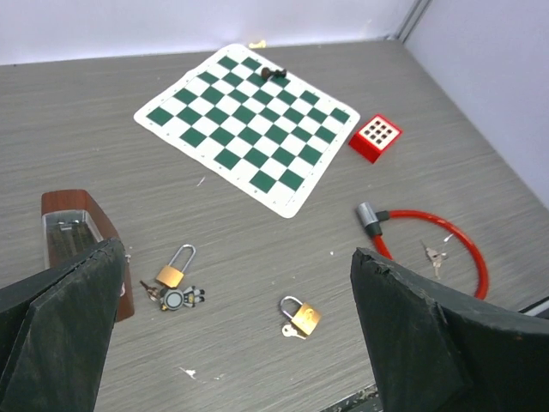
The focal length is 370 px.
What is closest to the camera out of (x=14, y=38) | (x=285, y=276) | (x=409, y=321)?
(x=409, y=321)

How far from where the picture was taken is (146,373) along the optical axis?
43.5 centimetres

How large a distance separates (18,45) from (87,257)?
71.8 cm

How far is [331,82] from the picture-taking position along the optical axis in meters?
0.846

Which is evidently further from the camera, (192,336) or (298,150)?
(298,150)

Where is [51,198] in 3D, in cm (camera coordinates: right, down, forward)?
(-19.8, -0.6, 31.5)

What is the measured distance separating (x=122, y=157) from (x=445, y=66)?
0.837 meters

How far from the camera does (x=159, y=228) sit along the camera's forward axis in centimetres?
54.0

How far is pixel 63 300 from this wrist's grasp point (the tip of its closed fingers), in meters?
0.070

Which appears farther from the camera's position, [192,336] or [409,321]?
[192,336]

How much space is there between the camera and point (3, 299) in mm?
81

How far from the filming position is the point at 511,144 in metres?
0.877

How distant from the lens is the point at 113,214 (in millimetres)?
532

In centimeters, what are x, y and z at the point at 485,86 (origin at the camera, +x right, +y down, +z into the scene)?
(49.2, -28.1, 90.3)

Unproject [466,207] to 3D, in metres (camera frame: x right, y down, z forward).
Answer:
(0.368, 0.003, 0.741)

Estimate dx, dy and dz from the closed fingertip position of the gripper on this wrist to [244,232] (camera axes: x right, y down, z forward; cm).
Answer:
(-3.5, 2.2, 42.8)

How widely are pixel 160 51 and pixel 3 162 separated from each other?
391 mm

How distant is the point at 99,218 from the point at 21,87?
0.433m

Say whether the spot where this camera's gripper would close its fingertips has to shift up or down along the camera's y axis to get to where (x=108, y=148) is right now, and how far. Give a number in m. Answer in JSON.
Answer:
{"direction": "up", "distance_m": 0.113}

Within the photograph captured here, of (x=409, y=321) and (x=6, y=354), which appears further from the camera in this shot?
(x=409, y=321)

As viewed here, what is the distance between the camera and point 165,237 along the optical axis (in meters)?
0.535

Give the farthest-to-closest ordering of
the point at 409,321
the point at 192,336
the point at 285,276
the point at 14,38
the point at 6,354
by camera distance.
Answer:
the point at 14,38 > the point at 285,276 > the point at 192,336 > the point at 409,321 > the point at 6,354

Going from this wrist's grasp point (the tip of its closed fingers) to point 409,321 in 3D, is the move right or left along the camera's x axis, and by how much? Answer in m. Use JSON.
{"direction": "right", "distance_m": 0.050}

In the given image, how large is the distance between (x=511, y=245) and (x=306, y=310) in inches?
17.63

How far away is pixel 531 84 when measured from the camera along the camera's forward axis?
0.820 meters

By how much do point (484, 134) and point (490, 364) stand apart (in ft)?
3.210

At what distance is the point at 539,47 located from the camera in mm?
792
